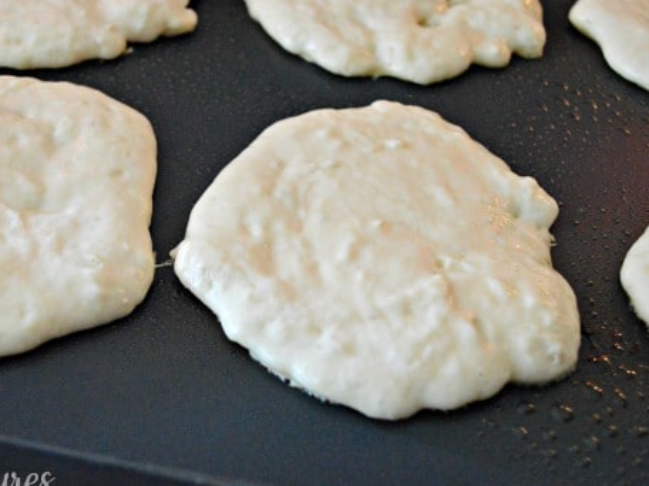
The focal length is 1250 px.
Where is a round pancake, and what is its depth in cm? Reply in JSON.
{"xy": [382, 263], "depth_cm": 34.6}
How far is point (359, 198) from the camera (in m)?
0.362
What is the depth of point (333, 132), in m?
0.380
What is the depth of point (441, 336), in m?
0.330
